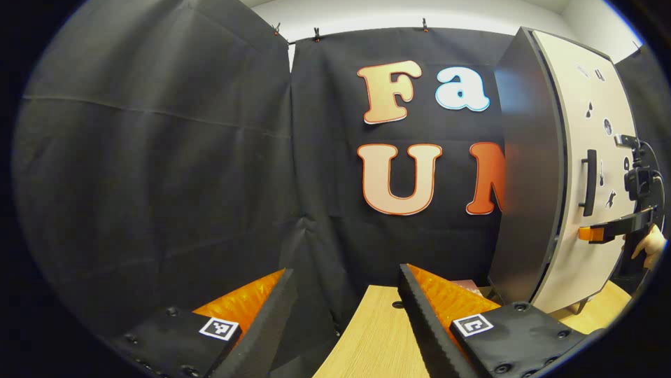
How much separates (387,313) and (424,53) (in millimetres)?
1150

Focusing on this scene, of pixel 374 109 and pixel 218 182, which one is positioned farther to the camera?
pixel 374 109

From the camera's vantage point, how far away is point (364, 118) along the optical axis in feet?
2.779

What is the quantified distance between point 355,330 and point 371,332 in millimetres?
51

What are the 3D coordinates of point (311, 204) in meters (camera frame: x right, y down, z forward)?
(-0.098, 0.075, 0.917)

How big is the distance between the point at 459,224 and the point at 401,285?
736 mm

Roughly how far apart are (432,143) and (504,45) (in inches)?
26.40

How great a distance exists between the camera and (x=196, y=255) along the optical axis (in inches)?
18.15

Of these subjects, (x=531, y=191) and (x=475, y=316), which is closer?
(x=475, y=316)

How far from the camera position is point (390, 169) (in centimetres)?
82.8

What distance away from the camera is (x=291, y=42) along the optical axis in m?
0.917

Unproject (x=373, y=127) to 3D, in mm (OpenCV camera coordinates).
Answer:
(148, -272, 839)

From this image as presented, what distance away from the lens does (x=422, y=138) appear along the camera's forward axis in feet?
2.512

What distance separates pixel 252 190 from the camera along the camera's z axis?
672 mm

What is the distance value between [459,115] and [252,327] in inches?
34.71

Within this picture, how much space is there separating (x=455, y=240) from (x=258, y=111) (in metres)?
0.893

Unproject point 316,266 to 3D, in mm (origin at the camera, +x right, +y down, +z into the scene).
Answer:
(-85, 389, 934)

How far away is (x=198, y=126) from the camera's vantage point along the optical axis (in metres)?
0.467

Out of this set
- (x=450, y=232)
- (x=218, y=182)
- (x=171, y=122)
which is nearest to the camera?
(x=171, y=122)

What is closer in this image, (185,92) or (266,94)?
(185,92)

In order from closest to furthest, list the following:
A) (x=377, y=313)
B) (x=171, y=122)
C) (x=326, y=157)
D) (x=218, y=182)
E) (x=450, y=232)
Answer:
1. (x=171, y=122)
2. (x=218, y=182)
3. (x=377, y=313)
4. (x=450, y=232)
5. (x=326, y=157)

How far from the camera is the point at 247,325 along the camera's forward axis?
0.267 feet

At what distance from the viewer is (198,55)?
40.6cm
